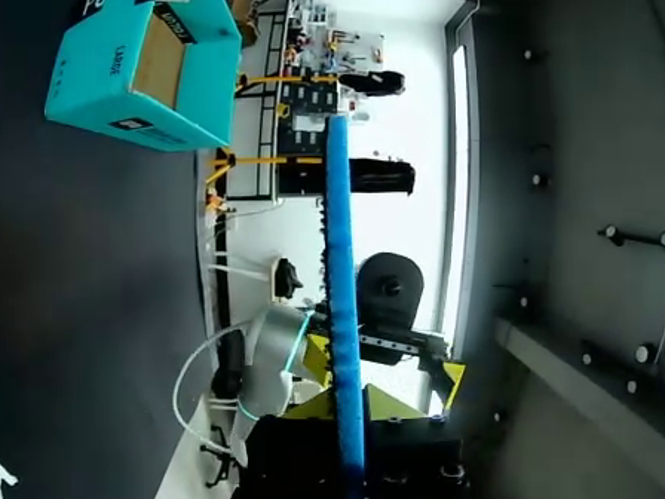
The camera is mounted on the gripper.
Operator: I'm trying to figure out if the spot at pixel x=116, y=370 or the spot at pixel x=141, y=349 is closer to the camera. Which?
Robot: the spot at pixel x=116, y=370
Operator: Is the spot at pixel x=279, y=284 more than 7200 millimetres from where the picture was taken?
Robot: no
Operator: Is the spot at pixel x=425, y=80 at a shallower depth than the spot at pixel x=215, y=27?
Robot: no
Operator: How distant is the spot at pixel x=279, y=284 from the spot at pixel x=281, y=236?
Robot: 561 millimetres
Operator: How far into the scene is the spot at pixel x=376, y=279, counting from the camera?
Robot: 305 millimetres
